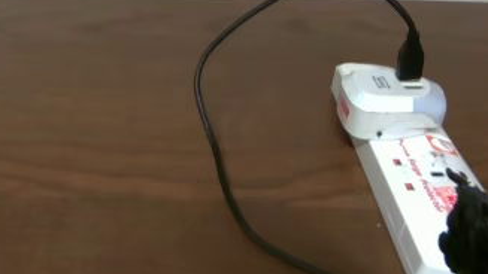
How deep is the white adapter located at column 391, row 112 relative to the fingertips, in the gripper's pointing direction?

About 0.216 m

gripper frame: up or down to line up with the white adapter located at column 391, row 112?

Down

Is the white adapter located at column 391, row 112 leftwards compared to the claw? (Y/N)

N

